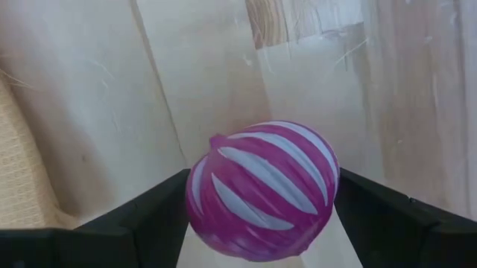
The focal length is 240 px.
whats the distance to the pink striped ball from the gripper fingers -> 37 mm.
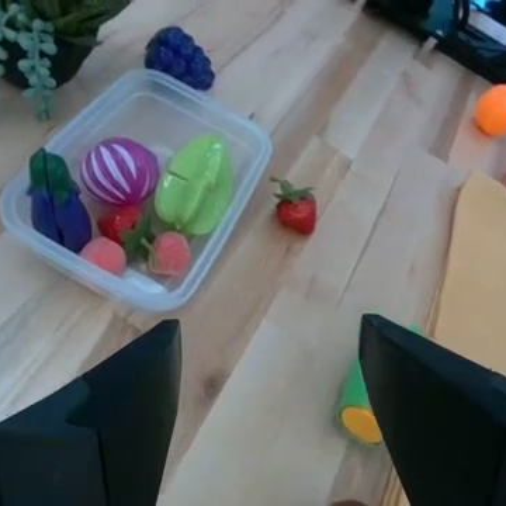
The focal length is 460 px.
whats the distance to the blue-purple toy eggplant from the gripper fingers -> 187 mm.
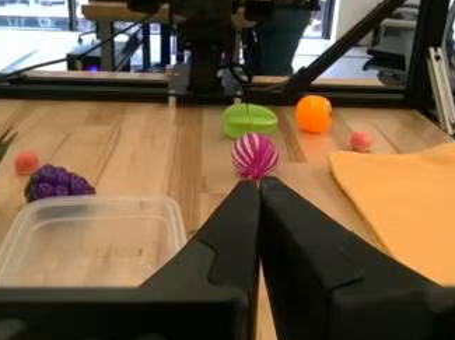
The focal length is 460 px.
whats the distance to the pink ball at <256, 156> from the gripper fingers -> 392 mm.
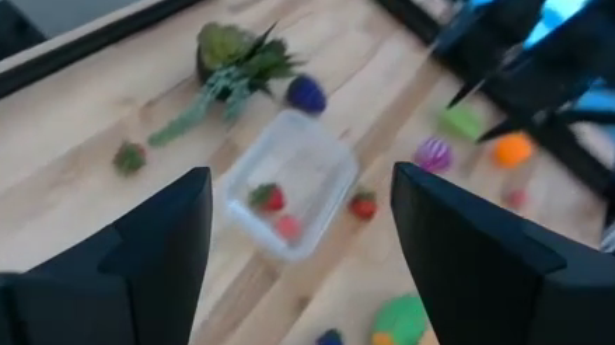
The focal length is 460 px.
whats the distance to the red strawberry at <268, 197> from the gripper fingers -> 438 mm.
